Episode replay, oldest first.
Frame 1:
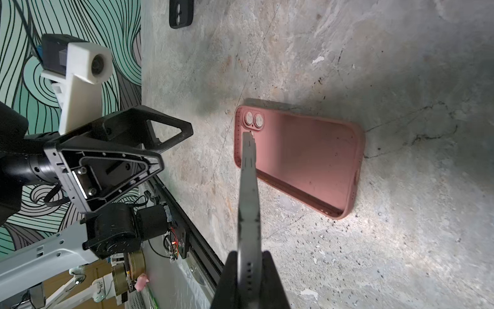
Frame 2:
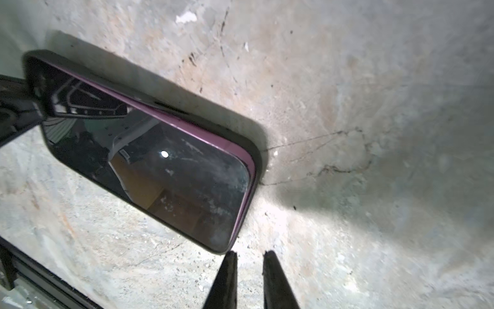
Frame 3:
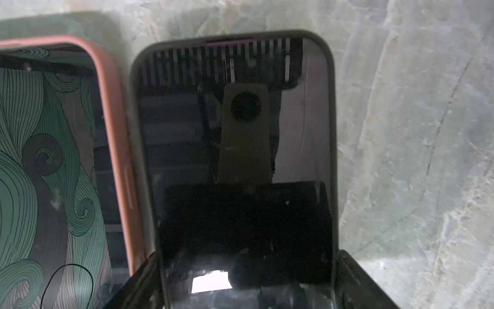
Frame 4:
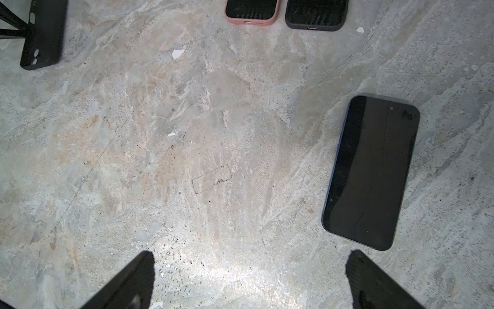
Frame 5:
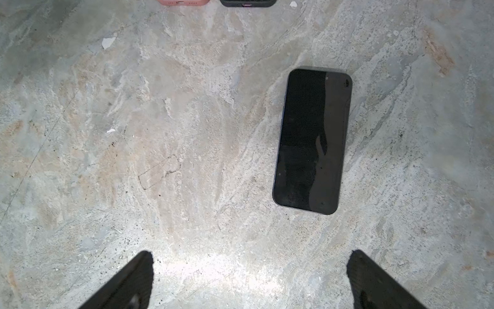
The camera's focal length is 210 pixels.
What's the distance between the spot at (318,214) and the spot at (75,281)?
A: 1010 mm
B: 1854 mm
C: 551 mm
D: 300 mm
D
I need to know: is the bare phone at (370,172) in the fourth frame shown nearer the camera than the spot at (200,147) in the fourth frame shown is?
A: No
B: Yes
B
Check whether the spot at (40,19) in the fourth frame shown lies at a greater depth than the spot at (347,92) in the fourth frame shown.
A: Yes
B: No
A
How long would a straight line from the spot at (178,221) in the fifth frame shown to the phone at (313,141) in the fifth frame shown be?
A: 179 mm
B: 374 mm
A
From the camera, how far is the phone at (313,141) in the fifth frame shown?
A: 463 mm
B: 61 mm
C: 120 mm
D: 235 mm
D
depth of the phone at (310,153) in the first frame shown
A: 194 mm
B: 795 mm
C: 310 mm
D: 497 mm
A
